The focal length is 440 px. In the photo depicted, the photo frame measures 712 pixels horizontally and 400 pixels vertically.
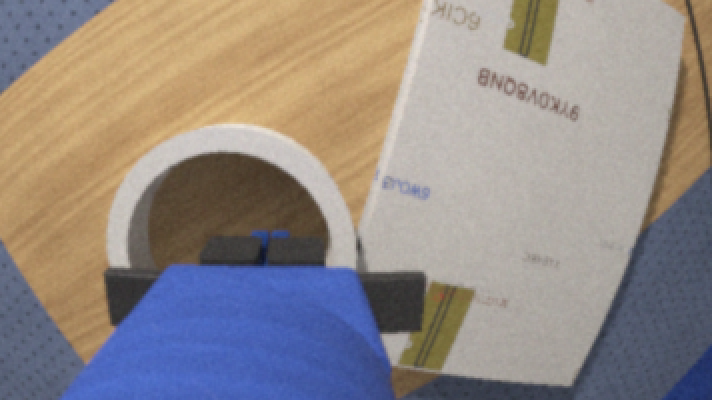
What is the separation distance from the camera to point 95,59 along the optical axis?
15.1 centimetres

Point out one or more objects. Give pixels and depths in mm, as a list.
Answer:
- book [519,149]: 165 mm

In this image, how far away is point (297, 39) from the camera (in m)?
0.16

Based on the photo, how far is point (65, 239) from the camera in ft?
0.54

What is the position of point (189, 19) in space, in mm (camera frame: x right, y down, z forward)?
(-65, -71, 154)

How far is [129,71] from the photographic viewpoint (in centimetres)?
15.5

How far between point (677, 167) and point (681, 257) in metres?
0.06

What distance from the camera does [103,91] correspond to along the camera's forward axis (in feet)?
0.51

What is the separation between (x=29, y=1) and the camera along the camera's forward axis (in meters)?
0.14

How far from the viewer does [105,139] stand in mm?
159

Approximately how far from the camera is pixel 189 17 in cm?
15.4

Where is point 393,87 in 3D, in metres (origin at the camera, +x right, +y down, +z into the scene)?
(0.015, -0.044, 0.170)
